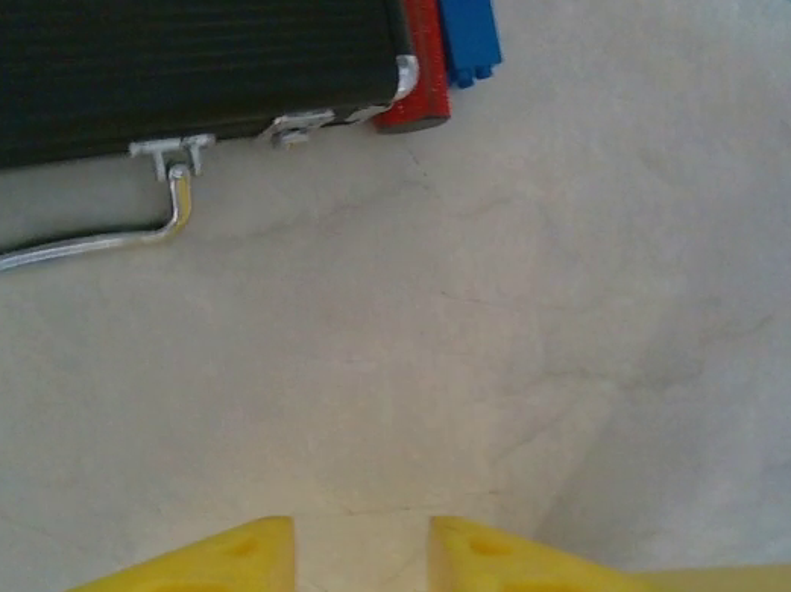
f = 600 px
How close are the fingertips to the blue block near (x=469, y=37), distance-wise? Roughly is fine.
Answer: About 11 in straight-line.
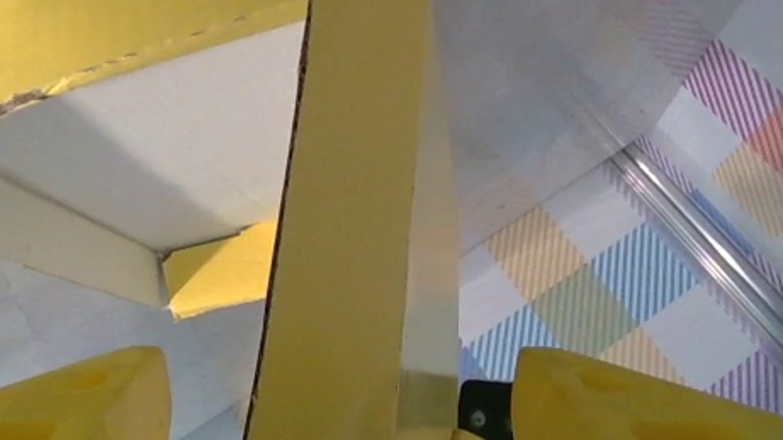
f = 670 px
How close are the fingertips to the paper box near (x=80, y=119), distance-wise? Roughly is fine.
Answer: About 5 in straight-line.
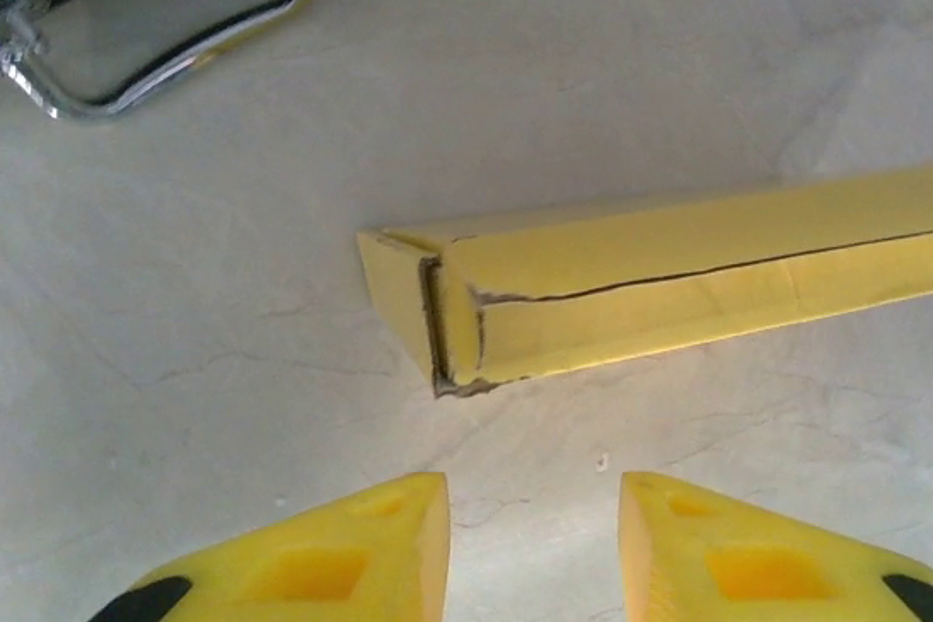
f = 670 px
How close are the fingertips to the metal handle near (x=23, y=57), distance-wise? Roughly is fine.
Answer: About 8 in straight-line.
